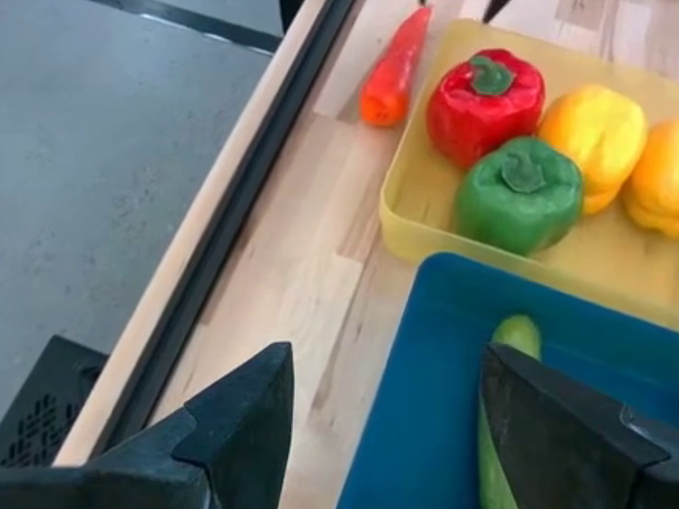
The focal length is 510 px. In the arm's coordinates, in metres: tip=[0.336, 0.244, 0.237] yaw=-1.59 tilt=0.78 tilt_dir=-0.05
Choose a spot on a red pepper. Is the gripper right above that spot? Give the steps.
Red pepper: at (485, 101)
Going straight down, the gripper lands at: (352, 454)
Error right in the picture ≈ 0.097 m
Error up in the picture ≈ 0.233 m
Picture right, in the arm's axes = (cos(yaw), sin(yaw)) = (cos(-1.59), sin(-1.59)) = (-0.019, -1.000)
Picture up, in the arm's axes = (-sin(yaw), cos(yaw)) = (1.000, -0.019)
Move = error right * picture right + error up * picture up = 0.097 * (-0.019, -1.000) + 0.233 * (1.000, -0.019) = (0.231, -0.101) m
Goal = tip + move = (0.336, 0.244) + (0.231, -0.101) = (0.567, 0.143) m
Distance to move = sqrt(0.231^2 + (-0.101)^2) = 0.252 m
Lined up (within 0.02 m)? 0.252 >= 0.02, so no
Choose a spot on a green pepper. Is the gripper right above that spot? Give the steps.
Green pepper: at (520, 193)
Going straight down, the gripper lands at: (352, 454)
Error right in the picture ≈ 0.111 m
Error up in the picture ≈ 0.157 m
Picture right, in the arm's axes = (cos(yaw), sin(yaw)) = (cos(-1.59), sin(-1.59)) = (-0.019, -1.000)
Picture up, in the arm's axes = (-sin(yaw), cos(yaw)) = (1.000, -0.019)
Move = error right * picture right + error up * picture up = 0.111 * (-0.019, -1.000) + 0.157 * (1.000, -0.019) = (0.155, -0.114) m
Goal = tip + move = (0.336, 0.244) + (0.155, -0.114) = (0.491, 0.130) m
Distance to move = sqrt(0.155^2 + (-0.114)^2) = 0.192 m
Lined up (within 0.02 m)? 0.192 >= 0.02, so no
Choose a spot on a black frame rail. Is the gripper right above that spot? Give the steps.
Black frame rail: at (228, 214)
Going straight down, the gripper lands at: (352, 454)
Error right in the picture ≈ -0.088 m
Error up in the picture ≈ 0.173 m
Picture right, in the arm's axes = (cos(yaw), sin(yaw)) = (cos(-1.59), sin(-1.59)) = (-0.019, -1.000)
Picture up, in the arm's axes = (-sin(yaw), cos(yaw)) = (1.000, -0.019)
Move = error right * picture right + error up * picture up = -0.088 * (-0.019, -1.000) + 0.173 * (1.000, -0.019) = (0.175, 0.085) m
Goal = tip + move = (0.336, 0.244) + (0.175, 0.085) = (0.511, 0.329) m
Distance to move = sqrt(0.175^2 + 0.085^2) = 0.195 m
Lined up (within 0.02 m)? 0.195 >= 0.02, so no
